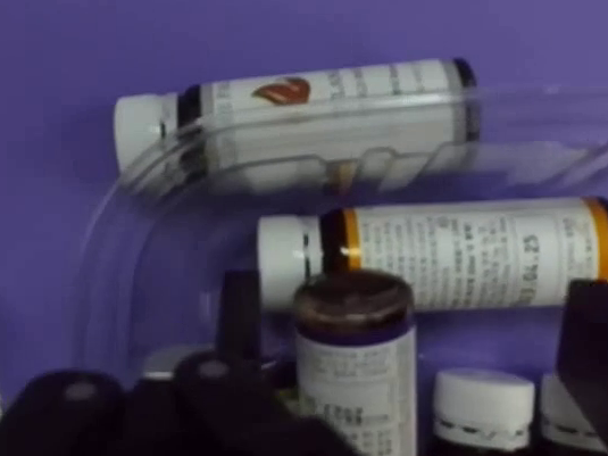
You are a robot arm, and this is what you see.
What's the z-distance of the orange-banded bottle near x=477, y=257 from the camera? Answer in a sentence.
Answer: I'd estimate 177 millimeters.
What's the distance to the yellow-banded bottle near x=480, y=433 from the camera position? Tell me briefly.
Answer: 180 millimeters, roughly.
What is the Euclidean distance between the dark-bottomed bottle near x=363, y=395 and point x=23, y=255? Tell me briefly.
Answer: Best guess: 92 millimeters.
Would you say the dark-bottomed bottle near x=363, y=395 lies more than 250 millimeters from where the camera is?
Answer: No.
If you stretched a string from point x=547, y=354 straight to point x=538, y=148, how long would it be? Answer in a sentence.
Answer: I get 48 millimeters.
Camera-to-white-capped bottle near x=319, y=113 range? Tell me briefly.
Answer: Somewhere near 176 millimeters.
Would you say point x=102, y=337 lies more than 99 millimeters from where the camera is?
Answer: Yes.
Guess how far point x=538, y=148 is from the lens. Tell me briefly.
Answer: About 199 millimeters from the camera.
